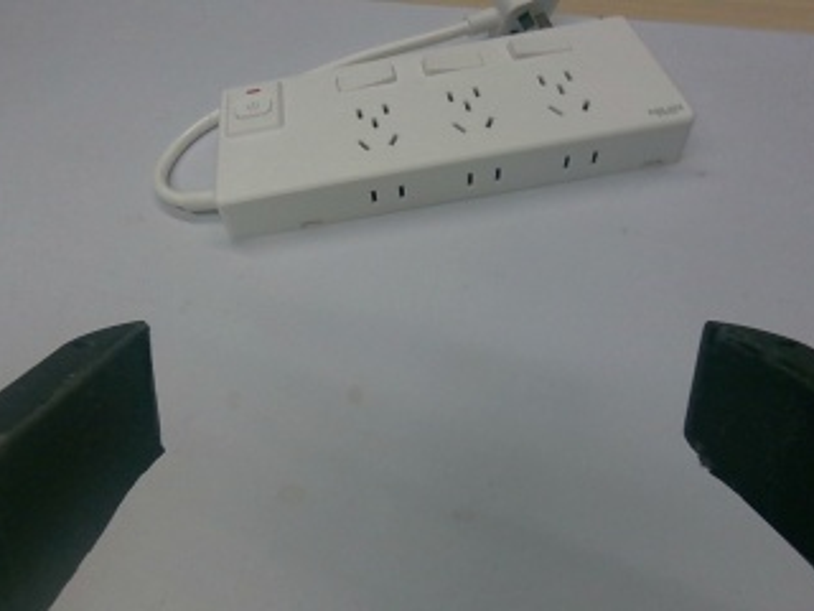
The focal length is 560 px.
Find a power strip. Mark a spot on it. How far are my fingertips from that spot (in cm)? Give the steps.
Where the fingertips would meet: pixel (411, 337), depth ≈ 11.2 cm
Power strip: pixel (454, 120), depth ≈ 25.3 cm
Ahead = object depth − fingertip depth = 25.3 − 11.2 = 14.1 cm
Right of the fingertips ≈ 3.1 cm
Down from the fingertips ≈ -9.1 cm
Distance = √(ahead² + right² + down²) = √(14.1² + 3.1² + (-9.1)²) = 17.1 cm
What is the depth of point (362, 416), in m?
0.20
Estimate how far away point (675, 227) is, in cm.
23.3
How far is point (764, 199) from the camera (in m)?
0.23
